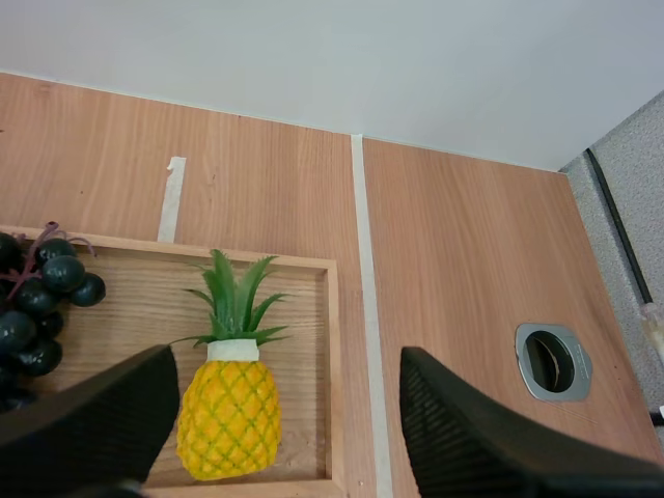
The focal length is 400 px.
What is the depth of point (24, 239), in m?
0.251
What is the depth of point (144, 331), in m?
0.269
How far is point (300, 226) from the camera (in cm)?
34.8
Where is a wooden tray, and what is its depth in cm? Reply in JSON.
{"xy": [146, 310], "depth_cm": 27.5}
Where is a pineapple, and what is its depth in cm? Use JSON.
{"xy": [229, 422], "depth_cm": 21.0}
